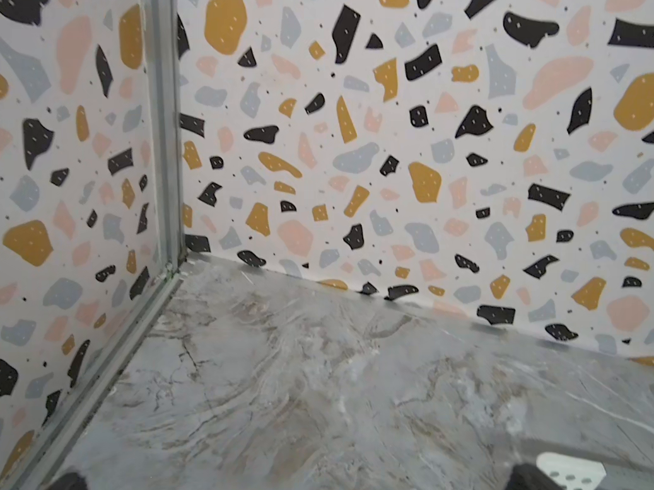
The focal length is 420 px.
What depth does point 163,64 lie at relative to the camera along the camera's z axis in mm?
520

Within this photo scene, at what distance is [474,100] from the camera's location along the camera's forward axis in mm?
529

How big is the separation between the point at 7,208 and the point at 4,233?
0.021 m

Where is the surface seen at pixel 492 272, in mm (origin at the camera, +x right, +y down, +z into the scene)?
(242, 39, 648)

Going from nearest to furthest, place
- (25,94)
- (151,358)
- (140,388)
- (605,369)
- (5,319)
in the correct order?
(25,94) → (5,319) → (140,388) → (151,358) → (605,369)

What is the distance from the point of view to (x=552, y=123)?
534 mm

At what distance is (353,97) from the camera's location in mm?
544

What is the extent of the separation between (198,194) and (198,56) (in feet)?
0.628

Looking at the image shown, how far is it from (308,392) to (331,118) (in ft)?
1.070

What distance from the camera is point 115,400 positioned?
449mm

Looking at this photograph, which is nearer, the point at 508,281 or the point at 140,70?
the point at 140,70

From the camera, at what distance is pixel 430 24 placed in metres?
0.492

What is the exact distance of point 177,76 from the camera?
1.809ft

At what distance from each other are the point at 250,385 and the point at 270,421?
0.050 metres

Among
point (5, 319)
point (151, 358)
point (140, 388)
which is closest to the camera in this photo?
point (5, 319)

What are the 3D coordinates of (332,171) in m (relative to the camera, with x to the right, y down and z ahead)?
(0.005, -0.095, 0.599)

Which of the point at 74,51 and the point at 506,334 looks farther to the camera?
the point at 506,334

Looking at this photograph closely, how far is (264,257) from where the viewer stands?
2.262ft

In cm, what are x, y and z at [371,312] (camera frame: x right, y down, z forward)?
(6.3, 9.5, 63.7)

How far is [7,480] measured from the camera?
40.7 cm

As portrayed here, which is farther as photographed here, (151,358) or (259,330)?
(259,330)

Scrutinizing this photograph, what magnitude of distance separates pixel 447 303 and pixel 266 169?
34.4cm

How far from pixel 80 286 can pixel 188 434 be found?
0.209 meters
